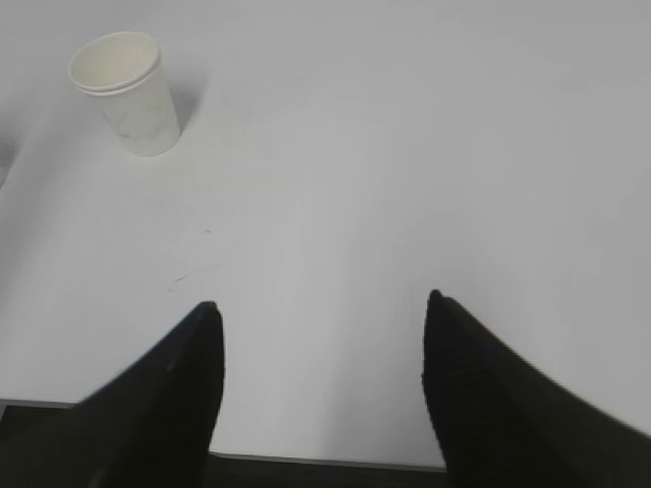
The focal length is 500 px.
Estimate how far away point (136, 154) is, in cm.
46.4
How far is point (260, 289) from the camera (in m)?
0.377
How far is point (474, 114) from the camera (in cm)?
47.0
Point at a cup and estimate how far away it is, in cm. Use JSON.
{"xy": [127, 92], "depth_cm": 39.7}
